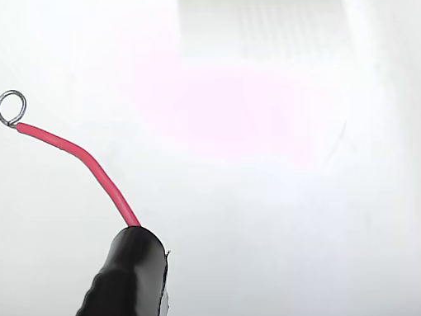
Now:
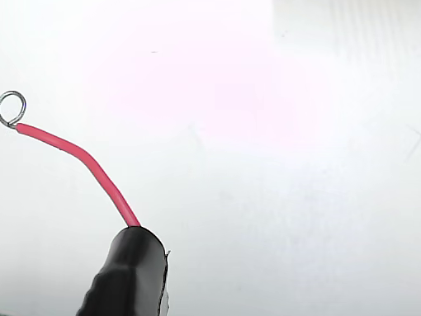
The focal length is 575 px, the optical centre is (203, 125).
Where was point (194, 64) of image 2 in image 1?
[107, 92]
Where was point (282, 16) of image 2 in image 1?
[190, 33]
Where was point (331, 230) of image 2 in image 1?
[254, 240]
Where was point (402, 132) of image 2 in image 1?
[320, 133]
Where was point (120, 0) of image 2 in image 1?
[35, 38]
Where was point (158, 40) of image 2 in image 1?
[71, 72]
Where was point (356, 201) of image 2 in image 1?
[277, 209]
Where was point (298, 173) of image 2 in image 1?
[215, 187]
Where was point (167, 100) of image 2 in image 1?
[84, 130]
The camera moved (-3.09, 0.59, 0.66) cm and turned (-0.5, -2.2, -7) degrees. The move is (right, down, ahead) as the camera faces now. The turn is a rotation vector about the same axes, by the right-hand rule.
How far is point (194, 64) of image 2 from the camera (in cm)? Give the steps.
In image 1: (107, 92)
Lens distortion: small
Without the rotation = (107, 92) rotated by (0.5, 2.2, 7) degrees = (134, 77)
Disparity in x = 134 − 194 = -60 px
Pixels from centre = 134 − 203 = -69 px
Depth = (focal length × move right − pixels from centre × move ahead) / disparity = (575 × (-3.09) − (-69) × 0.66) / (-60) = (-1776.75 − (-45.54)) / (-60) = -1731.21 / (-60) = 28.9 cm
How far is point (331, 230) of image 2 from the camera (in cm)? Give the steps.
In image 1: (254, 240)
Lens distortion: too large to triangulate
Depth ≈ 24.7 cm
